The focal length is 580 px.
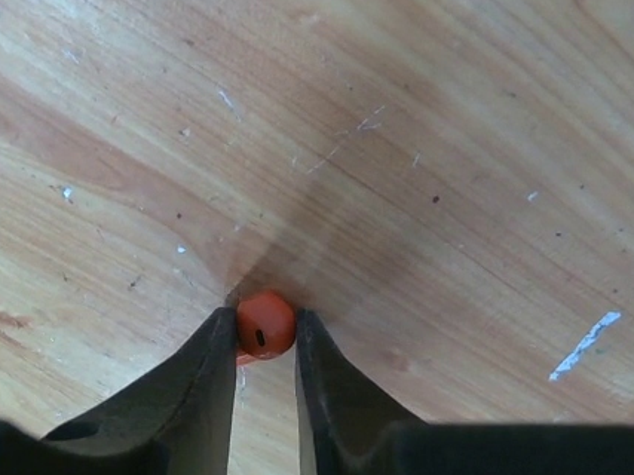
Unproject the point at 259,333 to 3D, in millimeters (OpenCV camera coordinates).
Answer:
(-14, 24, 141)

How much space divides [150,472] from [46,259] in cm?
10.4

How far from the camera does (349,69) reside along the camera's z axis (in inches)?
4.51

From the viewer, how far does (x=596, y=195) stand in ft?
0.415

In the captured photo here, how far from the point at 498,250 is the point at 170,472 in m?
0.095

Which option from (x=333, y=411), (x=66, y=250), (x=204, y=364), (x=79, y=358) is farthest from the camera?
(x=79, y=358)

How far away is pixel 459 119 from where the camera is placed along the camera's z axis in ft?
0.390

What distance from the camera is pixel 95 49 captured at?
4.52 inches

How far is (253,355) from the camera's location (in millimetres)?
144

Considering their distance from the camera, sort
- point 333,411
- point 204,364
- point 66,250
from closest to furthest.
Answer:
point 333,411 → point 204,364 → point 66,250

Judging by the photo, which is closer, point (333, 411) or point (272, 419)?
point (333, 411)

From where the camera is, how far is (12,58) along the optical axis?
11.7 centimetres

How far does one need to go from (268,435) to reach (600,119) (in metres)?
0.125

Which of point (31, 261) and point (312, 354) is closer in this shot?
point (312, 354)

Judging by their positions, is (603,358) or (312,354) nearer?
(312,354)

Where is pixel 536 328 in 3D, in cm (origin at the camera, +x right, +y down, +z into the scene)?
(5.5, 2.3, 14.7)

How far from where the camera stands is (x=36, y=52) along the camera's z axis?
0.116m

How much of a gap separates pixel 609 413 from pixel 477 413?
3.6cm

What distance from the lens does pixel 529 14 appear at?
108 millimetres

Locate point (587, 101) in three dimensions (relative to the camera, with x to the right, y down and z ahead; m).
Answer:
(0.053, -0.027, 0.116)

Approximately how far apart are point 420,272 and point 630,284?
0.160 ft

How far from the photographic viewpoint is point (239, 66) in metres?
0.115
